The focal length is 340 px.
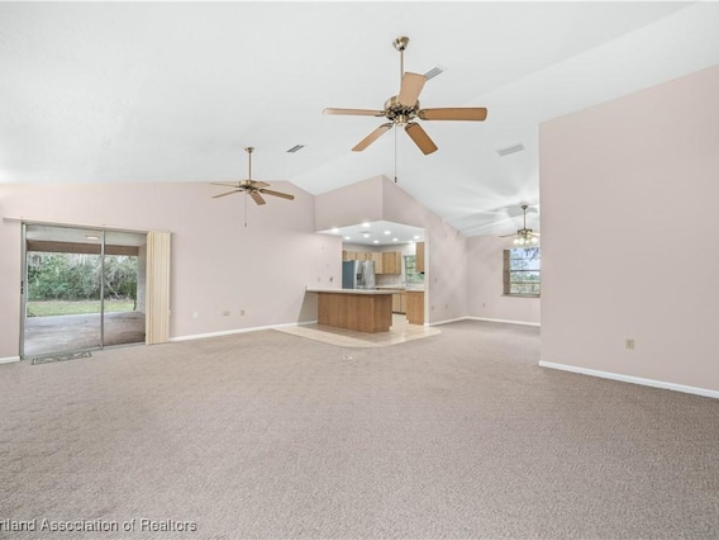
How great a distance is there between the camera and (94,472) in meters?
2.17

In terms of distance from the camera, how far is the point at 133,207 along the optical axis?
19.9 ft

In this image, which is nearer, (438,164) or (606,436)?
(606,436)

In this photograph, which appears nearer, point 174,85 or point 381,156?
point 174,85

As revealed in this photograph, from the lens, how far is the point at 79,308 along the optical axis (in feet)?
20.3

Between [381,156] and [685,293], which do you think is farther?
[381,156]

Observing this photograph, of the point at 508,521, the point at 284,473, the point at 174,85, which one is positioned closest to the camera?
the point at 508,521

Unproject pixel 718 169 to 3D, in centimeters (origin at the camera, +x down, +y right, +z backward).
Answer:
(-102, 364, -328)

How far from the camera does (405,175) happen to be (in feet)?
22.1

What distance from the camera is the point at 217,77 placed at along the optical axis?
3.12 meters

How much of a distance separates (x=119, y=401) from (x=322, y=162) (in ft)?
16.2

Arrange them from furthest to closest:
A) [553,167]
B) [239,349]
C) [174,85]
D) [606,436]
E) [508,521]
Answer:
[239,349], [553,167], [174,85], [606,436], [508,521]

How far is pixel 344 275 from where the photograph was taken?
10.2 meters

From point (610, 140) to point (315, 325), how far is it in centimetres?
675

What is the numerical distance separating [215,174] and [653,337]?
7095mm

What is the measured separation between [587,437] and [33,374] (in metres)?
6.11

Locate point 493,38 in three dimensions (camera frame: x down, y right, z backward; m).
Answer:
(-2.08, 1.20, -2.97)

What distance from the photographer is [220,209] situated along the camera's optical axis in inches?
279

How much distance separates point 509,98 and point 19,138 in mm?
5456

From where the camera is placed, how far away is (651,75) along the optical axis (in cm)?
347

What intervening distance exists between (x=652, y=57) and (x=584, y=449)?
147 inches

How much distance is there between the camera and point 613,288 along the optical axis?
3.93 meters

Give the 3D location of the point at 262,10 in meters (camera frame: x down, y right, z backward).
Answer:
(-1.84, -0.69, -2.41)
